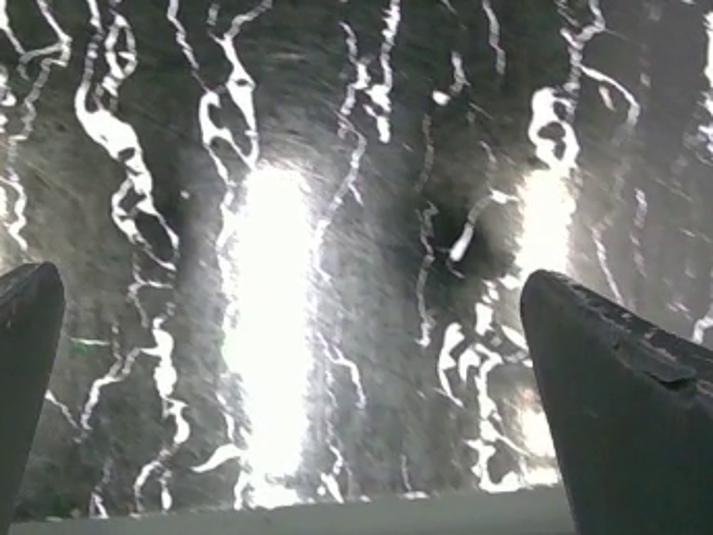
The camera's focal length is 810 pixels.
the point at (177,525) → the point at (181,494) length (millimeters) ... 15
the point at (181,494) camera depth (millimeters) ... 378
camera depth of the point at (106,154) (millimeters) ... 350
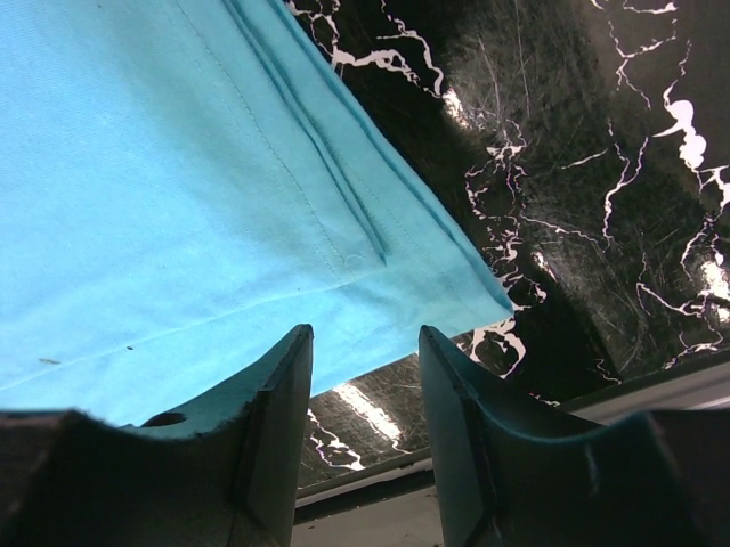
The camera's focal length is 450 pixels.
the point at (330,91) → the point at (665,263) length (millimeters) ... 156
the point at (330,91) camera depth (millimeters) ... 144
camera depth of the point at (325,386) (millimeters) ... 239
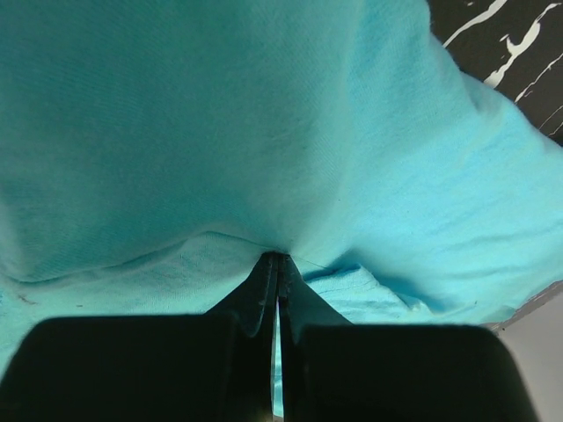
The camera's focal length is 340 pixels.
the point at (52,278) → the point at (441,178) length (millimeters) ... 153
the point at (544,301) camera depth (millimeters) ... 651
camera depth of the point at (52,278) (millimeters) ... 113
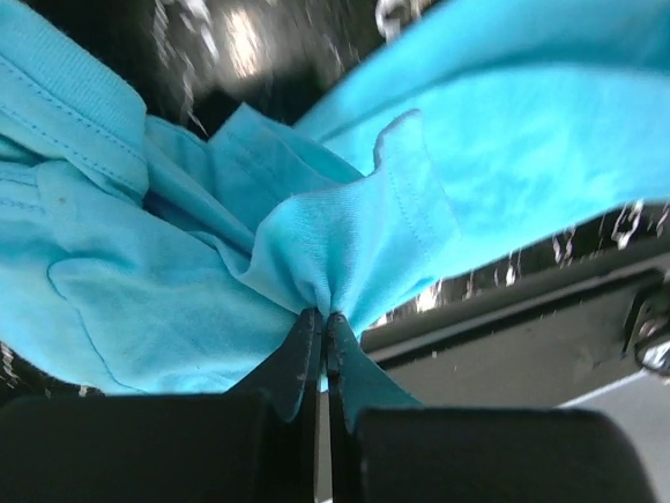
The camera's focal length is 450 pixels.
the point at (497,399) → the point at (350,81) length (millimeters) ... 295
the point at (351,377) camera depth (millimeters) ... 87
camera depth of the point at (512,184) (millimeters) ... 257
